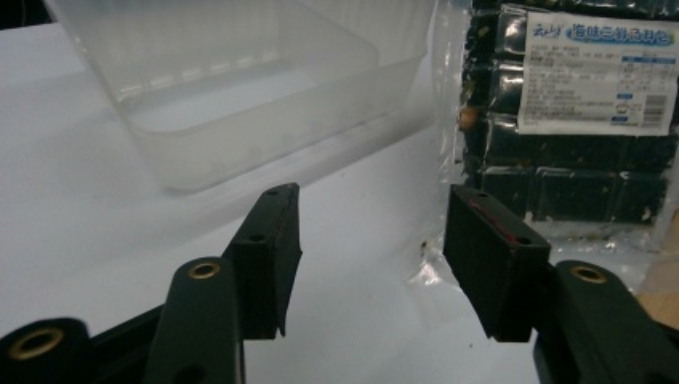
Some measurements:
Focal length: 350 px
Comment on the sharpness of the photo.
The photo is a little soft and grainy, so the small print is hard to read.
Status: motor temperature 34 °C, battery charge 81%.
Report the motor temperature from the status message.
34 °C
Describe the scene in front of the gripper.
Two black gripper fingers reach over a white surface. A translucent plastic container sits at the upper left, and a clear plastic package with dark contents divided into blocks lies at the upper right. The package has a white label with blue and black printing.
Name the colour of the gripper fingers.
Black
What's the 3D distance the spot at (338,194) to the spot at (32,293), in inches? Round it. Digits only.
7
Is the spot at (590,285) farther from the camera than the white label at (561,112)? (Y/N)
N
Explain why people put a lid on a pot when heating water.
A lid traps heat and steam, so the water boils sooner and uses less energy.
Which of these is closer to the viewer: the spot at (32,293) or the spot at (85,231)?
spot at (32,293)
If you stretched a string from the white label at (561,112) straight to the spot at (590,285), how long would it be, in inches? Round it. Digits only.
6
